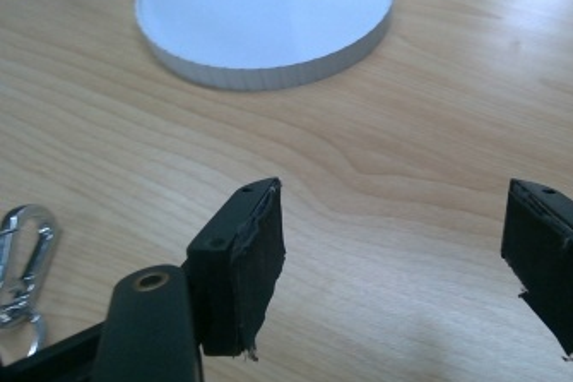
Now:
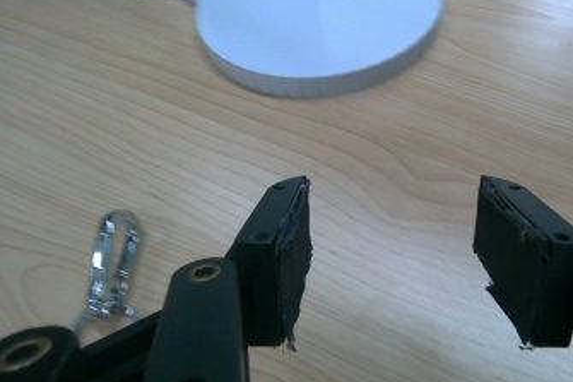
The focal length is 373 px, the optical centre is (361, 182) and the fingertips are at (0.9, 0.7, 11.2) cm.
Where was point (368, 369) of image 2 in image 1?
[299, 370]
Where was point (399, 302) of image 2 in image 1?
[335, 299]
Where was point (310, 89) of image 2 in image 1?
[254, 82]
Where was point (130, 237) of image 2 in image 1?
[43, 235]
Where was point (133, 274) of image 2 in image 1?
[43, 275]
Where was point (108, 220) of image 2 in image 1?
[13, 215]
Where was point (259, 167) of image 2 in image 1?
[195, 161]
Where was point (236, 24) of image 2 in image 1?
[179, 15]
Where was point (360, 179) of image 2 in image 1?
[301, 173]
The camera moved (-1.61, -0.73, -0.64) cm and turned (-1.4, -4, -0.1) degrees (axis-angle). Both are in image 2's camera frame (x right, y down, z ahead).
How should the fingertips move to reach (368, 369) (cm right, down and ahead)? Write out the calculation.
Same point in image 1: (299, 370)
Lens distortion: small
Corrected for the turn = (299, 370) rotated by (1.4, 4, 0.1) degrees = (326, 357)
Shift in x = 326 - 368 = -42 px
Pixels from centre = 326 - 361 = -35 px
Depth = (focal length · move right - pixels from centre · move ahead) / shift = (373 · (-1.61) - (-35) · (-0.64)) / (-42) = (-600.53 - 22.4) / (-42) = -622.93 / (-42) = 14.8 cm
Right of the camera = (x - centre x) · depth / focal length = (368 - 361) · 14.8 / 373 = 0.3 cm
Down from the camera = (y - centre y) · depth / focal length = (369 - 182) · 14.8 / 373 = 7.4 cm
From the fingertips = (right, down, depth) - fingertips = (0.3, 7.4, 14.8) - (0.9, 0.7, 11.2) = (-0.6, 6.7, 3.6) cm
Between the fingers? no
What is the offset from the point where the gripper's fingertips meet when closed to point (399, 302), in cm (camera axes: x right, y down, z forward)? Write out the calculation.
Same point in image 1: (335, 299)
Lens distortion: small
Corrected for the turn = (335, 299) rotated by (1.4, 4, 0.1) degrees = (361, 289)
Shift in x = 361 - 399 = -38 px
Pixels from centre = 361 - 361 = 0 px
Depth = (focal length · move right - pixels from centre · move ahead) / shift = (373 · (-1.61) - 0 · (-0.64)) / (-38) = (-600.53 - 0) / (-38) = -600.53 / (-38) = 15.8 cm
Right of the camera = (x - centre x) · depth / focal length = (399 - 361) · 15.8 / 373 = 1.6 cm
Down from the camera = (y - centre y) · depth / focal length = (302 - 182) · 15.8 / 373 = 5.1 cm
From the fingertips = (right, down, depth) - fingertips = (1.6, 5.1, 15.8) - (0.9, 0.7, 11.2) = (0.7, 4.4, 4.6) cm
Between the fingers? no
